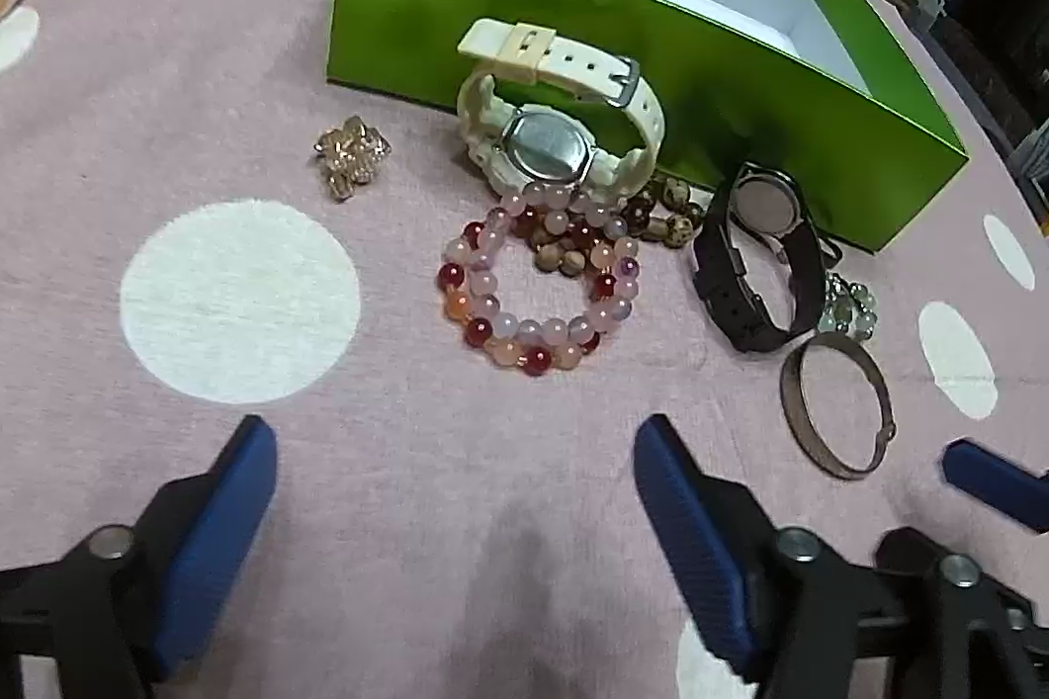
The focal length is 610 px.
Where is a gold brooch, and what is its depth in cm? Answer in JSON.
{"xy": [352, 157], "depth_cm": 19.2}
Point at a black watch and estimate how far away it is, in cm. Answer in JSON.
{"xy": [760, 261], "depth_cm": 22.9}
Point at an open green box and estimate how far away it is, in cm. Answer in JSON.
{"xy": [717, 87], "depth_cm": 20.2}
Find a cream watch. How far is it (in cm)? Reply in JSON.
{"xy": [558, 123], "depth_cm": 21.4}
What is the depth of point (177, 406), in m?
0.147
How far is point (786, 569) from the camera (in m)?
0.066
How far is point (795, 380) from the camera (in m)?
0.195
